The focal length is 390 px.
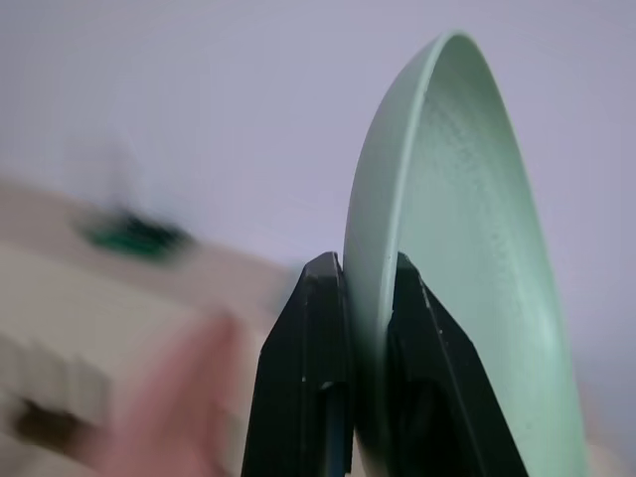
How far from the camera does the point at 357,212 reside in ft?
0.257

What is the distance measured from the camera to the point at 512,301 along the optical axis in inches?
7.92

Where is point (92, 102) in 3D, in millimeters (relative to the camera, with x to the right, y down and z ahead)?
(-448, -276, 792)

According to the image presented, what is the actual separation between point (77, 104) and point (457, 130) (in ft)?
2.848

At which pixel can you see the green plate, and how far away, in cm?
[468,258], 17.3 cm

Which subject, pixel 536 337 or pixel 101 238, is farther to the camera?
pixel 101 238

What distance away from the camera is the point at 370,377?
6.7 centimetres

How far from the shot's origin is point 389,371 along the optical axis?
6.5 cm

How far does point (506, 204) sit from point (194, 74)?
71.2 cm

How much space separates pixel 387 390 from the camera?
6.5 centimetres

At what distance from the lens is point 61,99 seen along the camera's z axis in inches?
31.47

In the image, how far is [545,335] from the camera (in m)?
0.212

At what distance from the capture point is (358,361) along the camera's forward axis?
0.069m

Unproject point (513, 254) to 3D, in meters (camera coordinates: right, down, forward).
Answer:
(0.104, 0.009, 0.202)

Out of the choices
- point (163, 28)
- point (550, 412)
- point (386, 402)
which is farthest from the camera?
point (163, 28)

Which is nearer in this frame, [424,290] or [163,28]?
[424,290]

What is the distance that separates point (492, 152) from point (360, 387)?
151 mm

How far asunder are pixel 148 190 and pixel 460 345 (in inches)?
33.81
